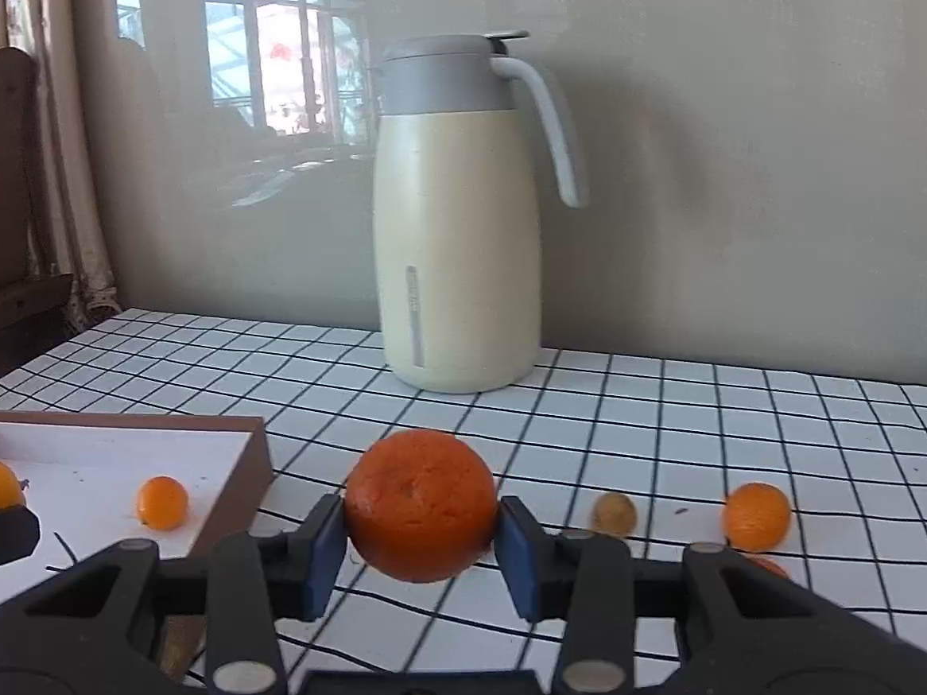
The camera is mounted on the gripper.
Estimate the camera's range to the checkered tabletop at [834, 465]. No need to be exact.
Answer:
13 inches
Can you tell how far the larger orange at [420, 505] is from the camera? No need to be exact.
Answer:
5 inches
